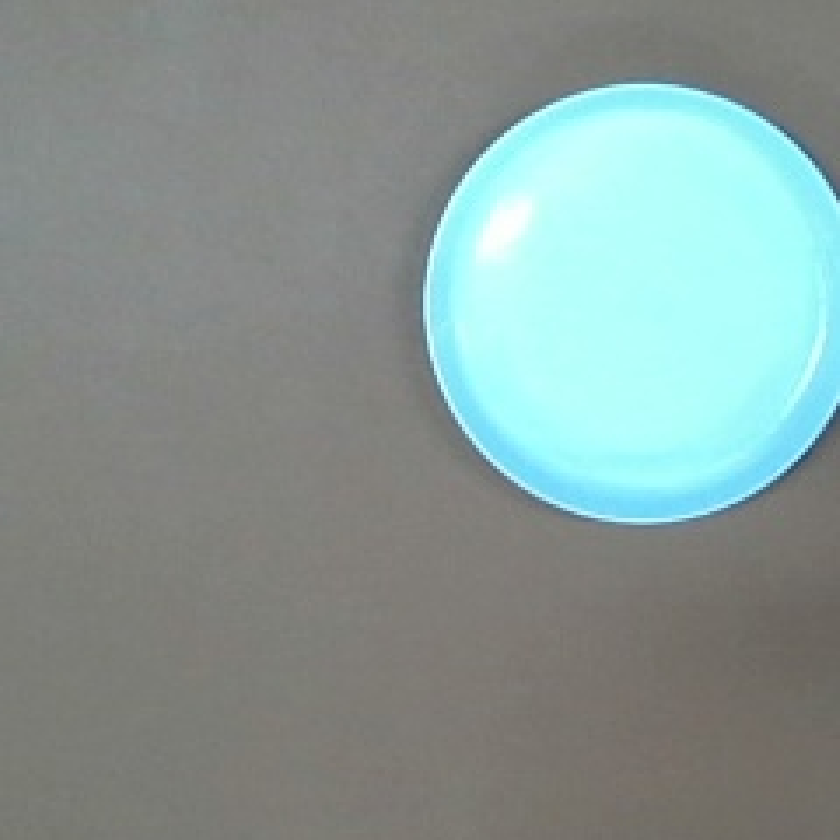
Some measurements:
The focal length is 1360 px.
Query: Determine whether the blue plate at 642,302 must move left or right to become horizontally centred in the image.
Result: left
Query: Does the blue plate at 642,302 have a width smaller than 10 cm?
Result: no
